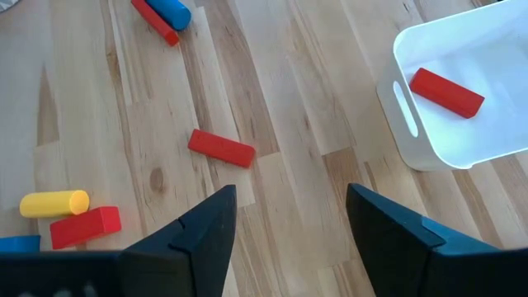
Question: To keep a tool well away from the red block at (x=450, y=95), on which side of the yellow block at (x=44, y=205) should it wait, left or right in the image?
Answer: left

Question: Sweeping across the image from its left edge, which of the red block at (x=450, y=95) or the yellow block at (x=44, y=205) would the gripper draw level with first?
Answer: the yellow block

